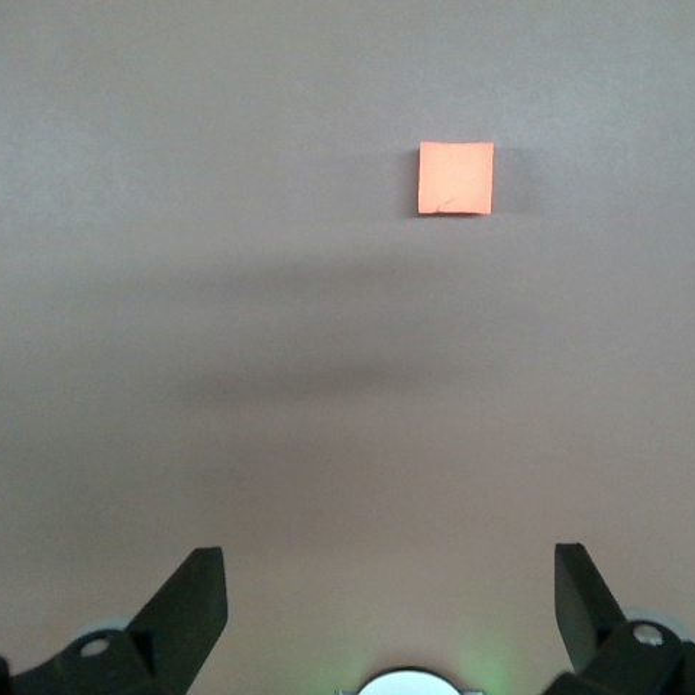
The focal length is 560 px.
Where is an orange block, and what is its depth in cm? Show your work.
Pixel: (455, 174)
Edges: (420, 178), (491, 178)
Size in pixels = 491 − 420 = 71 px
Real size ≈ 6.4 cm
Depth = focal length × real size / size in pixels = 560 × 6.4 / 71 = 50.5 cm
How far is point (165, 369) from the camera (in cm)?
59.8
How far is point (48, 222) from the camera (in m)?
0.56
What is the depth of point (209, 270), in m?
0.57
